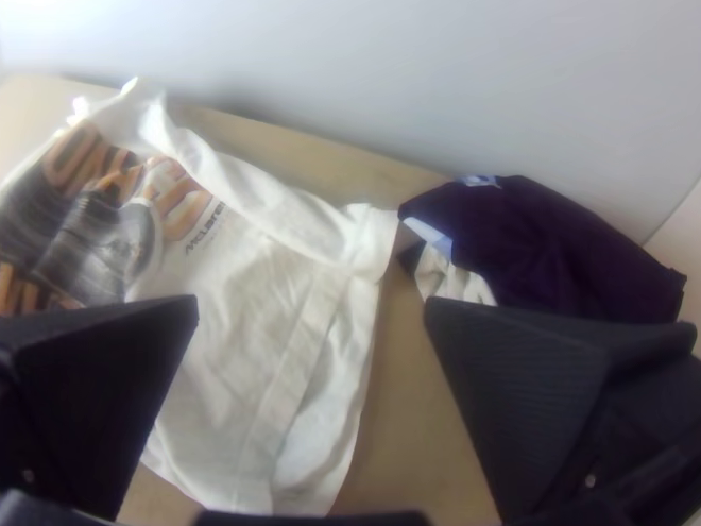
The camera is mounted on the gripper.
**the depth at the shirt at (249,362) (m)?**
0.319 meters

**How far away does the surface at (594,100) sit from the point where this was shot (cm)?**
42.4 centimeters

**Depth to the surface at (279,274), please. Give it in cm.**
37.2 centimeters

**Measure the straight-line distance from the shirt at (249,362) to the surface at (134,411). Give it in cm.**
26.0 centimeters

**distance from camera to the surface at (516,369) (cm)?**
6.8 centimeters

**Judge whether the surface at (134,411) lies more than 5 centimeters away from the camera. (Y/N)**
Y

